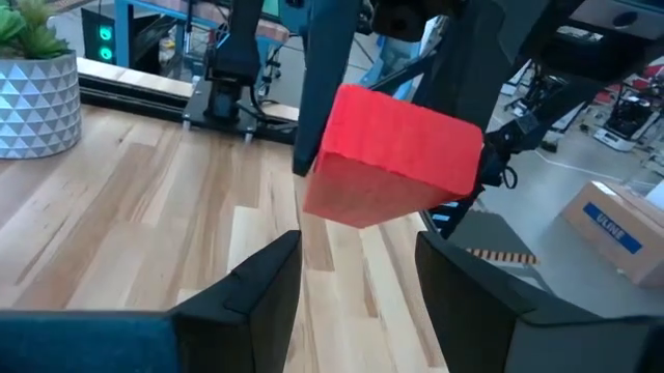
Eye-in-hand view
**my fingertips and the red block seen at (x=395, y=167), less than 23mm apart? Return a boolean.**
False

